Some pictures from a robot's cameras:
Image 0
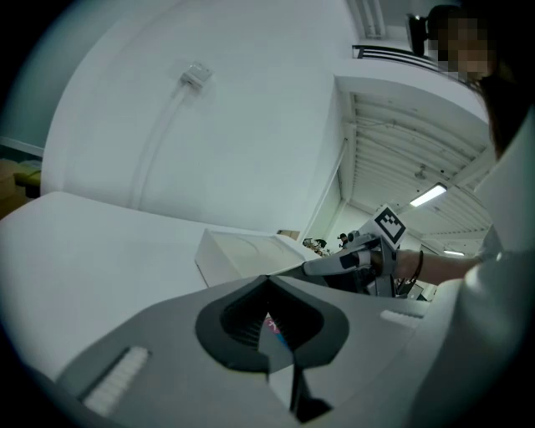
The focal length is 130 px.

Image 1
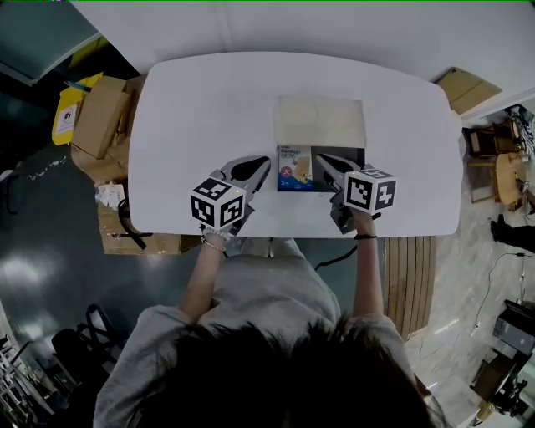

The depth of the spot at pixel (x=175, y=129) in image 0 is 32.3 centimeters.
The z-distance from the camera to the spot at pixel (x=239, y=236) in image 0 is 29.8 centimeters.
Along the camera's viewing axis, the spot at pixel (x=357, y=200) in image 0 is 425.3 centimeters out.
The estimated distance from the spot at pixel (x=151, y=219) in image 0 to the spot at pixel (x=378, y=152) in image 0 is 297.3 centimeters.
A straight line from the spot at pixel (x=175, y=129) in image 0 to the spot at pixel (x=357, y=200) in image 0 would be 546.2 centimeters long.
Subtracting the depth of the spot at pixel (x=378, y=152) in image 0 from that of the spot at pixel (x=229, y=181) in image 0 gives -112.9 centimeters.
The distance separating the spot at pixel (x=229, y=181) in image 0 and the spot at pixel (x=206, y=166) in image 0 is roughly 13.9 centimeters.
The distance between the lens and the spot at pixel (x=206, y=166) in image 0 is 47.0 centimeters.
